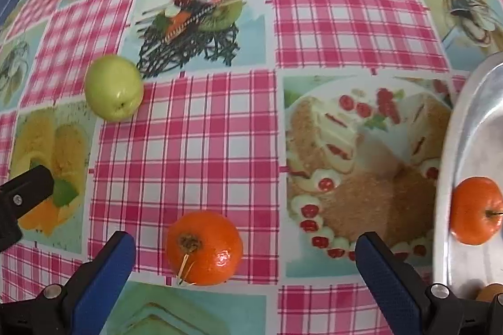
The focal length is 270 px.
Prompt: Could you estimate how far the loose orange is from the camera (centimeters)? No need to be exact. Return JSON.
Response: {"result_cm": 11}

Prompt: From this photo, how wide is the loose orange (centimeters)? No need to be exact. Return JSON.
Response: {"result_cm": 4}

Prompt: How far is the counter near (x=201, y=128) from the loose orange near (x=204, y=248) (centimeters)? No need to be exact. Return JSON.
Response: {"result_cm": 7}

